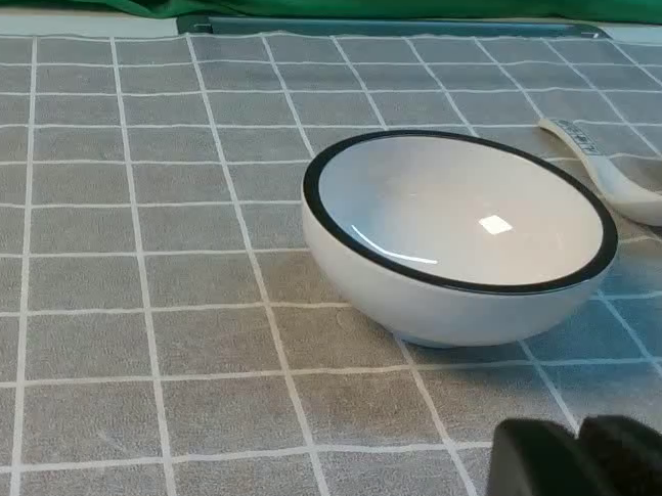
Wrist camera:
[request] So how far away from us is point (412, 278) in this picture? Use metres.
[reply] Its depth is about 0.308 metres.
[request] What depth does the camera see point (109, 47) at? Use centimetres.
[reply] Depth: 55.5 centimetres.
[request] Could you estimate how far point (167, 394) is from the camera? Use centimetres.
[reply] Its depth is about 31.9 centimetres.
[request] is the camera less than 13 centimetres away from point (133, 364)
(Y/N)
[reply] N
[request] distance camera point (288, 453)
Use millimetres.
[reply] Approximately 306 millimetres.
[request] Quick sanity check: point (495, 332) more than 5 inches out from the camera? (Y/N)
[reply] Y
